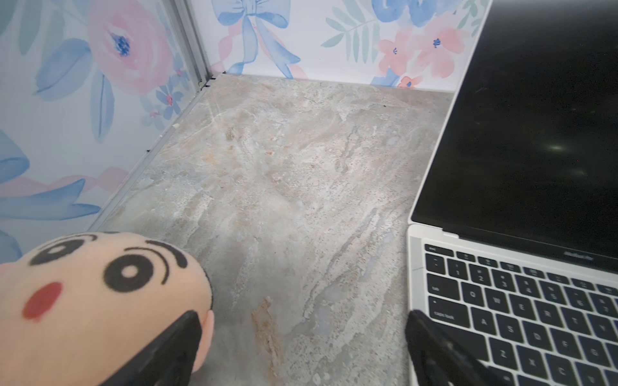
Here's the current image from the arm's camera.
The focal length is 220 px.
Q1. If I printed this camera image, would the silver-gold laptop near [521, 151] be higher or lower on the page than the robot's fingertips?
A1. The silver-gold laptop near [521, 151] is higher in the camera image.

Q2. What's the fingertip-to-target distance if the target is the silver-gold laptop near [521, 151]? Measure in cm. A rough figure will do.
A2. Distance is 21cm.

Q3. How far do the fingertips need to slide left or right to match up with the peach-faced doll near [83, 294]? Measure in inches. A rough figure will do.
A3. My estimate is 4in to the left.

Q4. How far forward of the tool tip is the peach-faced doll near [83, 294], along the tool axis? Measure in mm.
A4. The peach-faced doll near [83, 294] is 14mm ahead.

